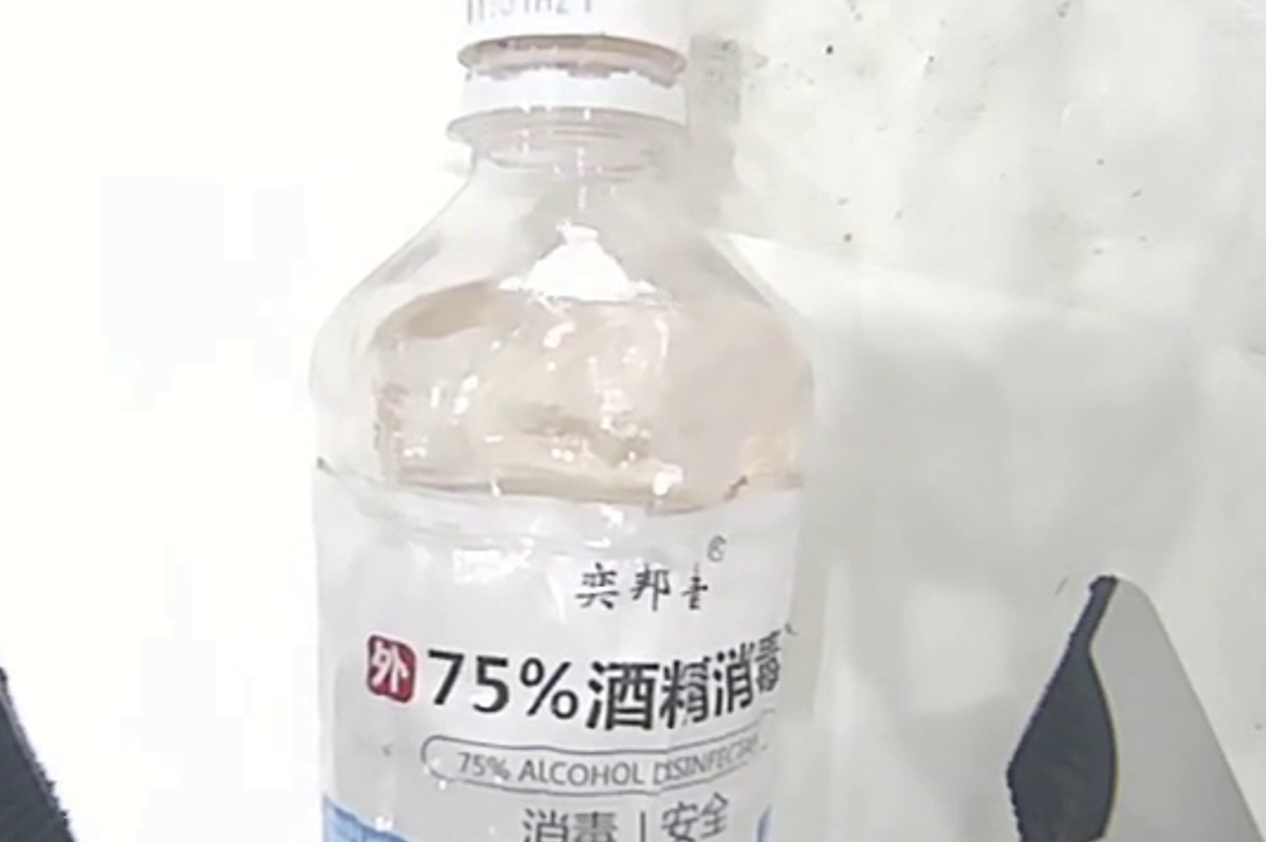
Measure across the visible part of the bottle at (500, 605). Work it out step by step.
Actual span ≈ 5.8 cm
Edges: (320, 605), (789, 605)
Span in the image = 789 - 320 = 469 px
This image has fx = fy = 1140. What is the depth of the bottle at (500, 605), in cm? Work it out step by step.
Depth = focal length · actual span / span in the image = 1140 · 5.8 / 469 = 14.1 cm
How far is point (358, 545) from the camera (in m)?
0.14
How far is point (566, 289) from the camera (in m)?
0.13
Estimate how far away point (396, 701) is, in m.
0.14
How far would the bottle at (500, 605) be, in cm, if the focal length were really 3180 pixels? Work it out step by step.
Depth = focal length · actual span / span in the image = 3180 · 5.8 / 469 = 39.3 cm
